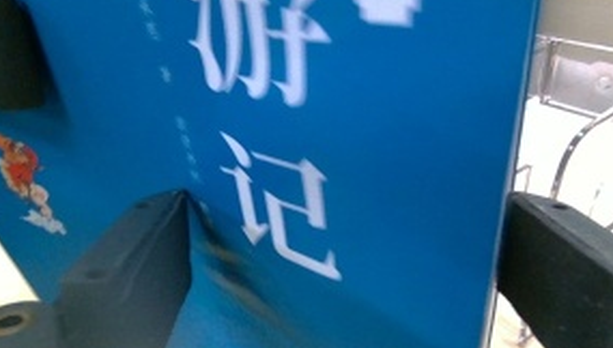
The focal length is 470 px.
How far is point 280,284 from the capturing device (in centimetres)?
9.4

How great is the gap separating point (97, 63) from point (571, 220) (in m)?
0.10

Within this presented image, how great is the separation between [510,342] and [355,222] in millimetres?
265

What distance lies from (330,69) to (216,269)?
61 mm

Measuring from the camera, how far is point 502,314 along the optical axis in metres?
0.30

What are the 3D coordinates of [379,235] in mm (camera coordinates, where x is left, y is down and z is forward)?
(-11, 9, 72)

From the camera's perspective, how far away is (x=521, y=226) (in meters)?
0.09

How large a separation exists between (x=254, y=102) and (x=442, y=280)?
4.4cm

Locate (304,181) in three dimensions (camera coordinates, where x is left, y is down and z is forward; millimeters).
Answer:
(0, 1, 81)

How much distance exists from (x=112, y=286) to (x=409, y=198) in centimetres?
4.3

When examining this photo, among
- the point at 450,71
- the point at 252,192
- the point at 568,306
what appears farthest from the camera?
the point at 252,192

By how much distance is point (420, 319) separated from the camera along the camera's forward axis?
7.6 cm

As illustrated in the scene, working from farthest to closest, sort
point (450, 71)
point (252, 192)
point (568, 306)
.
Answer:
point (252, 192) → point (568, 306) → point (450, 71)

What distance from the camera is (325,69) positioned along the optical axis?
0.07m

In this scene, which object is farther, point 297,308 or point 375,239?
point 297,308

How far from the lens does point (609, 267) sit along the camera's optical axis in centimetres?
6.8

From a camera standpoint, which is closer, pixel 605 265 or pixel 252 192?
pixel 605 265

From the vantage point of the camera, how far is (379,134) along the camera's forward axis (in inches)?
2.44

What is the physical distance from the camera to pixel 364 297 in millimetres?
81

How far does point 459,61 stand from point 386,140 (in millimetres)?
14

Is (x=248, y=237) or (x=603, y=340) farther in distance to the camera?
(x=248, y=237)

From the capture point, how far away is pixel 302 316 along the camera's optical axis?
0.10 meters

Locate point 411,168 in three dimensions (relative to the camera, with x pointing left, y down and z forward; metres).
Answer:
(-0.014, -0.001, 0.062)
